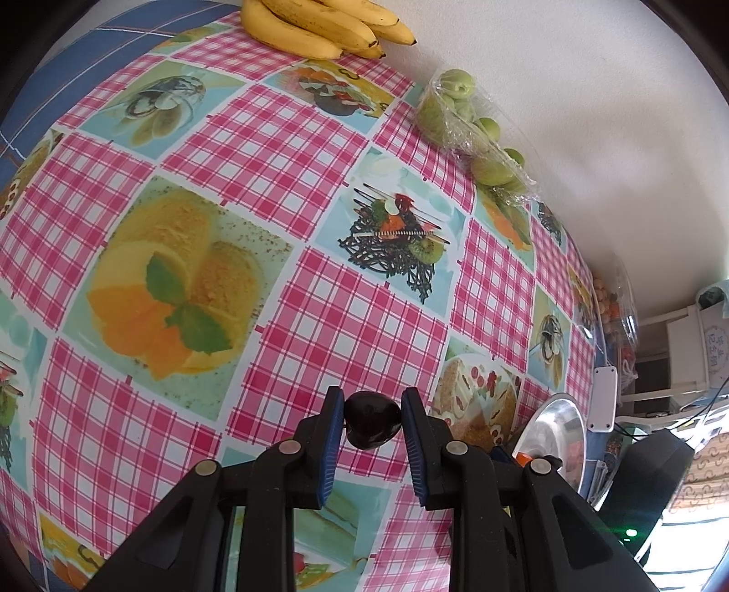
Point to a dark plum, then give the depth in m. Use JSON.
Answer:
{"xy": [372, 426], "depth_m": 0.116}

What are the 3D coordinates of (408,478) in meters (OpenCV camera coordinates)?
(0.028, 0.113, 0.177)

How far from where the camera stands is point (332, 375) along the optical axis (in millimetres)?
166

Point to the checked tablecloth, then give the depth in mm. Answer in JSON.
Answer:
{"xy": [318, 318], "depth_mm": 168}

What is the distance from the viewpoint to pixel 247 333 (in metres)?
0.15

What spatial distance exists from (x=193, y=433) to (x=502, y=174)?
0.35 m

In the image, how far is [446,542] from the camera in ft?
0.59

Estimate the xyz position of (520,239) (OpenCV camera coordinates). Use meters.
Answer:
(0.187, -0.101, 0.302)

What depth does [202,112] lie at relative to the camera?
0.473 feet

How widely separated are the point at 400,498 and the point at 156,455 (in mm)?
162

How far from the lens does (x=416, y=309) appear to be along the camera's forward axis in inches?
8.02

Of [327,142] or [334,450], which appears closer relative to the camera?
[334,450]

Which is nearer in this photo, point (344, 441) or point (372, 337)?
point (344, 441)

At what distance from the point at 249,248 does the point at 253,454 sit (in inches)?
4.70

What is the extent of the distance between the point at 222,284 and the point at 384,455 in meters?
0.15

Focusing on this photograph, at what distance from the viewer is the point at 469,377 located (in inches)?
8.62

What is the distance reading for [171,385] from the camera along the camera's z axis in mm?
119

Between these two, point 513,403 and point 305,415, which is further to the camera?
point 513,403

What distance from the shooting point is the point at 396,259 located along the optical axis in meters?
0.20
